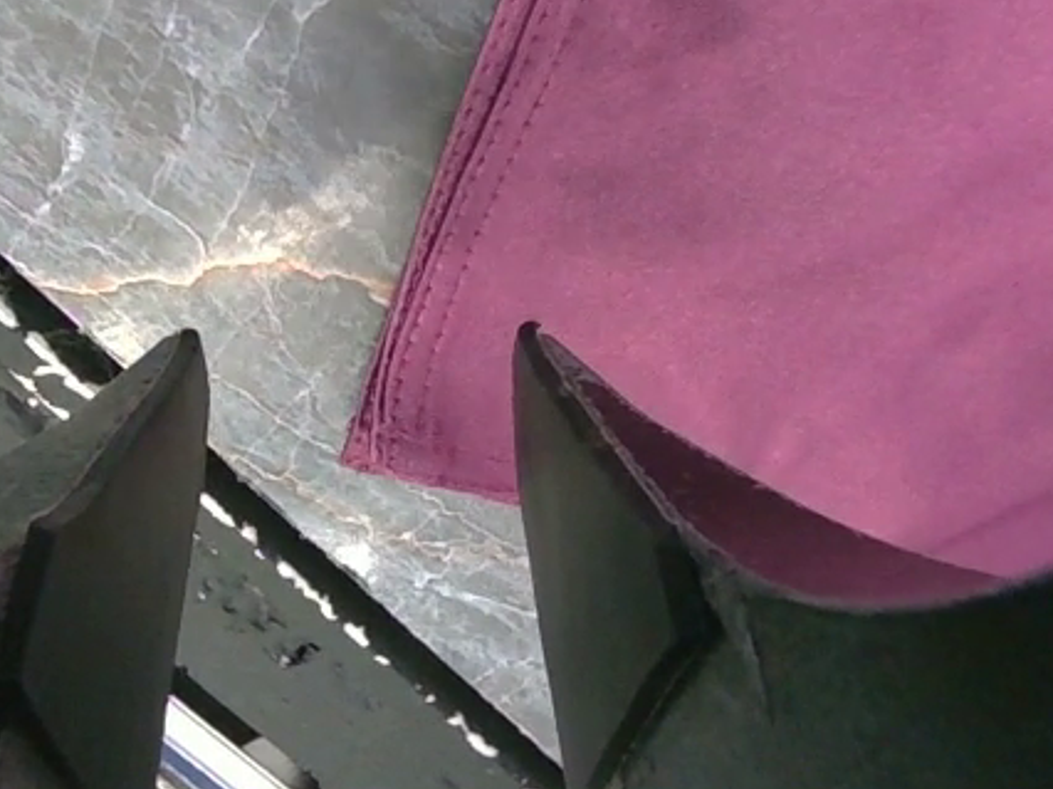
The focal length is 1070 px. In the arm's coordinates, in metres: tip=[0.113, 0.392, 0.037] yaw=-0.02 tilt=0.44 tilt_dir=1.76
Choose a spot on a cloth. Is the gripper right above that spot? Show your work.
Cloth: at (933, 164)
Going straight down, the gripper lands at: (377, 261)
Gap right in the picture ≈ 0.083 m
Gap up in the picture ≈ 0.022 m
Picture right, in the arm's axes = (cos(yaw), sin(yaw)) = (cos(-0.02), sin(-0.02)) = (1.000, -0.020)
Picture up, in the arm's axes = (-sin(yaw), cos(yaw)) = (0.020, 1.000)
Move = gap right × picture right + gap up × picture up = 0.083 × (1.000, -0.020) + 0.022 × (0.020, 1.000) = (0.083, 0.020) m
New position = tip + move = (0.113, 0.392) + (0.083, 0.020) = (0.196, 0.412) m
Length of the move = √(0.083² + 0.020²) = 0.085 m
Lined up (within 0.02 m)? 0.085 ≥ 0.02, so no
